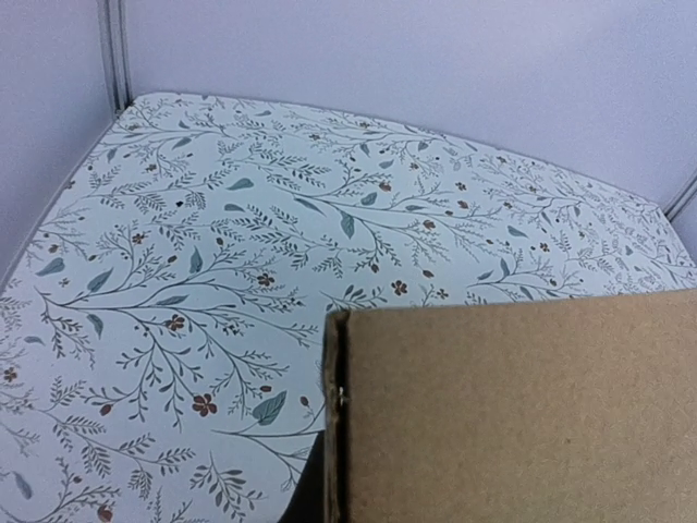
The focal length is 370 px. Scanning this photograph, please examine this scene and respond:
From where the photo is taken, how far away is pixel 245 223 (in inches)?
14.61

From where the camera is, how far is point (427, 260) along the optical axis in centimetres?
38.8

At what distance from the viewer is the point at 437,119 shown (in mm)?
569

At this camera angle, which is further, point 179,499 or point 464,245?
point 464,245

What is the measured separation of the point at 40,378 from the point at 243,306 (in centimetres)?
19.3

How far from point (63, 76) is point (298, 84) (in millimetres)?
347

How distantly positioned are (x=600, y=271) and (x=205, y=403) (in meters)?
0.52

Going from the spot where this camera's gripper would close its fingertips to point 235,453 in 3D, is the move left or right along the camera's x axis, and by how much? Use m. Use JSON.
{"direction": "left", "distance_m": 0.078}

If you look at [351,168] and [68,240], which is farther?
[351,168]

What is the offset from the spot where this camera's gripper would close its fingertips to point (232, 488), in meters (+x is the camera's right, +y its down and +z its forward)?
(-0.079, 0.109, 0.123)

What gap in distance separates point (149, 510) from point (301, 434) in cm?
12.7

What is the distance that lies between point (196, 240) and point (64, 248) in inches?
5.69

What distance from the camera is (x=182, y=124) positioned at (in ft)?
1.52

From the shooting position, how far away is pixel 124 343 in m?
0.26

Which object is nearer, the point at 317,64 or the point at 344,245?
the point at 344,245

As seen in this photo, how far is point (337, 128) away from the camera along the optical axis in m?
0.52

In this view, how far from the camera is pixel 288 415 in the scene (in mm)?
260

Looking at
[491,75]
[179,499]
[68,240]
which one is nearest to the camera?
[179,499]

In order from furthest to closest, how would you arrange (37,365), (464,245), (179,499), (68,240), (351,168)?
(351,168), (464,245), (68,240), (37,365), (179,499)

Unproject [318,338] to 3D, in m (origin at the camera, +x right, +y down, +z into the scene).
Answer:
(-0.022, 0.070, 0.308)

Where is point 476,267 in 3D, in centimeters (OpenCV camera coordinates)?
(14.7, 1.3, 39.8)

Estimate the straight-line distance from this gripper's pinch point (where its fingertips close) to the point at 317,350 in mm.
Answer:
211

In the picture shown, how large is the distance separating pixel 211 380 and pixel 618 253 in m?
0.59

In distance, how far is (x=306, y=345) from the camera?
0.988 ft

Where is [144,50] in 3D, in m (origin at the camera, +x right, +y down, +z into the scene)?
(-0.314, -0.320, 0.461)

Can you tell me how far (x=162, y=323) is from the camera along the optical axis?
0.28 meters

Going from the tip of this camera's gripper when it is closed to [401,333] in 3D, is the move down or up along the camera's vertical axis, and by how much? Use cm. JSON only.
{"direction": "up", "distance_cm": 4.0}
